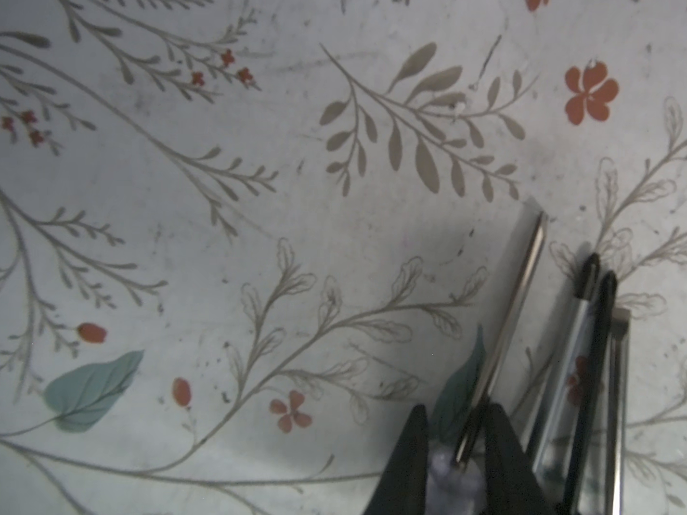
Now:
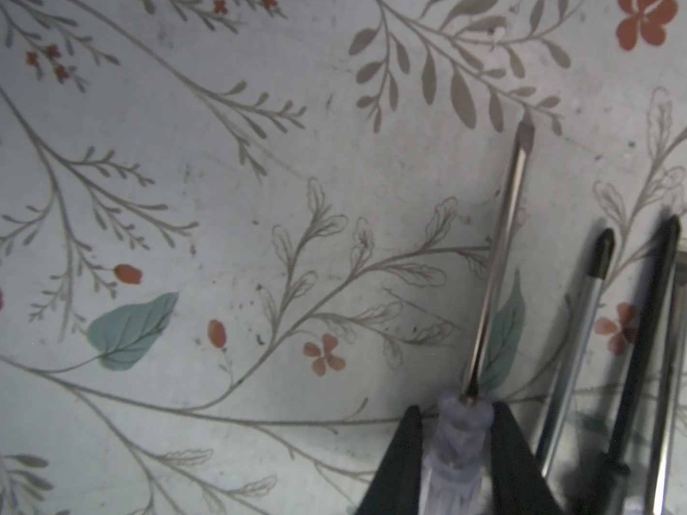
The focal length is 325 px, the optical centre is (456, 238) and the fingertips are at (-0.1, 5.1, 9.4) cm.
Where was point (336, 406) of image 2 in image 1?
[301, 464]
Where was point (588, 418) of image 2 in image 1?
[548, 469]
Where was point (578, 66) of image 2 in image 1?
[532, 137]
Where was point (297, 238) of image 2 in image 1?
[266, 296]
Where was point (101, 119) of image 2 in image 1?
[74, 180]
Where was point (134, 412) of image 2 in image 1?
[89, 476]
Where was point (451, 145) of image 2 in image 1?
[416, 207]
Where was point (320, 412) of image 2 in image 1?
[286, 471]
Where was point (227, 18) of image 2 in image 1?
[204, 89]
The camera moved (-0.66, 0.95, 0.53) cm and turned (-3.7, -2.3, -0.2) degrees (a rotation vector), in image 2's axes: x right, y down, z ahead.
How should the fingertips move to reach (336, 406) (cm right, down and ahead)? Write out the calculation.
In image 1: (301, 464)
Lens distortion: small, but non-square pixels can throw off triangulation
Estimated depth: about 9.9 cm
Right of the camera: about -3.7 cm
Down from the camera: about 4.8 cm
From the fingertips = (right, down, depth) - fingertips = (-3.7, 4.8, 9.9) - (-0.1, 5.1, 9.4) = (-3.6, -0.3, 0.5) cm
Would the fingertips close on that exact spot? maybe
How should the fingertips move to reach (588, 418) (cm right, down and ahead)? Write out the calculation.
In image 1: (548, 469)
Lens distortion: small
With the camera's turn undone = (548, 469) rotated by (3.7, 2.3, 0.2) degrees = (557, 442)
Parallax in x = 557 - 588 = -31 px
Pixels from centre = 557 - 456 = 101 px
Depth = (focal length * move right - pixels from centre * move ahead) / parallax = (325 * (-0.66) - 101 * 0.53) / (-31) = (-214.5 - 53.53) / (-31) = -268.03 / (-31) = 8.6 cm
Right of the camera: about 3.5 cm
Down from the camera: about 4.5 cm
From the fingertips = (right, down, depth) - fingertips = (3.5, 4.5, 8.6) - (-0.1, 5.1, 9.4) = (3.6, -0.6, -0.8) cm
Would the fingertips close on that exact spot? maybe
